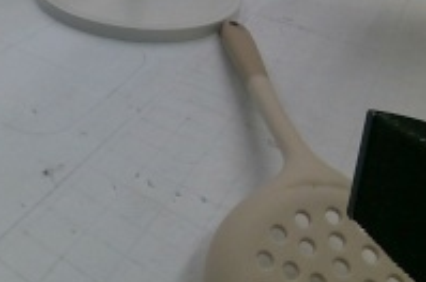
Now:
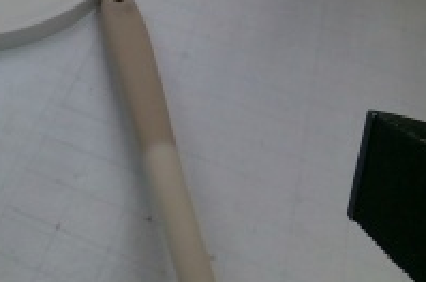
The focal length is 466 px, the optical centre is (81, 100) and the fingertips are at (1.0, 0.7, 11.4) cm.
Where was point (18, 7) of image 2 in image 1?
[168, 21]
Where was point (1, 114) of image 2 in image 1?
[154, 68]
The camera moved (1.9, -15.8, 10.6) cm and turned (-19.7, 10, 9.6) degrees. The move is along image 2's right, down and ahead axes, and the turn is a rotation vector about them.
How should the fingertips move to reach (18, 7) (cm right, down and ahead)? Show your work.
In image 1: (168, 21)
Lens distortion: small
Without the rotation = (168, 21) rotated by (19.7, -10, -9.6) degrees = (61, -167)
Shift in y = -167 - 7 = -174 px
Pixels from centre = -167 - 100 = -267 px
Depth = (focal length * move down - pixels from centre * move ahead) / shift = (466 * (-15.8) - (-267) * 10.6) / (-174) = (-7362.8 - (-2830.2)) / (-174) = -4532.6 / (-174) = 26.0 cm
Right of the camera = (x - centre x) * depth / focal length = (18 - 81) * 26.0 / 466 = -3.5 cm
Down from the camera = (y - centre y) * depth / focal length = (7 - 100) * 26.0 / 466 = -5.2 cm
Offset = (right, down, depth) - fingertips = (-3.5, -5.2, 26.0) - (1.0, 0.7, 11.4) = (-4.5, -5.9, 14.6) cm
Would closing now pinch that exact spot? no
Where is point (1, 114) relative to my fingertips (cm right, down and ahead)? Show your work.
In image 1: (154, 68)
Lens distortion: small
Without the rotation = (154, 68) rotated by (19.7, -10, -9.6) degrees = (53, -108)
Shift in y = -108 - 114 = -222 px
Pixels from centre = -108 - 100 = -208 px
Depth = (focal length * move down - pixels from centre * move ahead) / shift = (466 * (-15.8) - (-208) * 10.6) / (-222) = (-7362.8 - (-2204.8)) / (-222) = -5158 / (-222) = 23.2 cm
Right of the camera = (x - centre x) * depth / focal length = (1 - 81) * 23.2 / 466 = -4.0 cm
Down from the camera = (y - centre y) * depth / focal length = (114 - 100) * 23.2 / 466 = 0.7 cm
Offset = (right, down, depth) - fingertips = (-4.0, 0.7, 23.2) - (1.0, 0.7, 11.4) = (-5.0, 0.0, 11.8) cm
Would closing now pinch that exact spot? no
